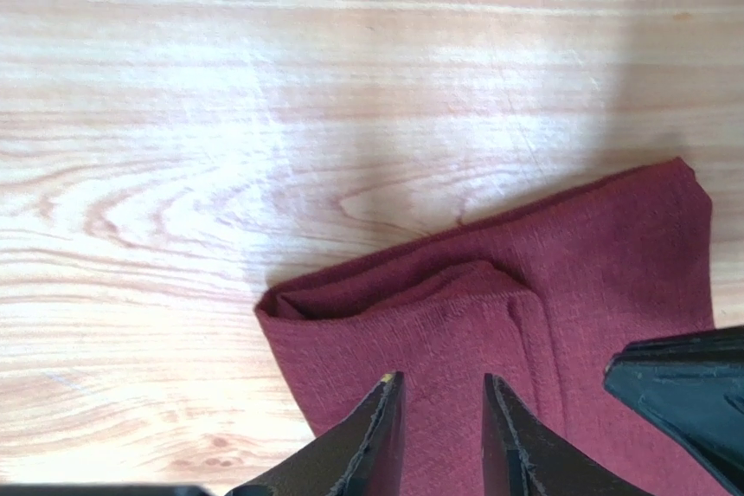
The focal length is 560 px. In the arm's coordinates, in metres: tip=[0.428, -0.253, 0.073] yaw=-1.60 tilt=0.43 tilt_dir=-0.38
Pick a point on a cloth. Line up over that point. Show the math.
Cloth: pixel (513, 297)
Where the gripper would land: (423, 310)
Offset right in the picture ≈ 0.031 m
Offset up in the picture ≈ 0.001 m
Picture right, in the arm's axes = (cos(yaw), sin(yaw)) = (cos(-1.60), sin(-1.60)) = (-0.029, -1.000)
Picture up, in the arm's axes = (-sin(yaw), cos(yaw)) = (1.000, -0.029)
Move = offset right × picture right + offset up × picture up = 0.031 × (-0.029, -1.000) + 0.001 × (1.000, -0.029) = (0.000, -0.031) m
New position = tip + move = (0.428, -0.253) + (0.000, -0.031) = (0.428, -0.284) m
Distance to move = √(0.000² + (-0.031)²) = 0.031 m
Lined up already (within 0.02 m)? 0.031 ≥ 0.02, so no
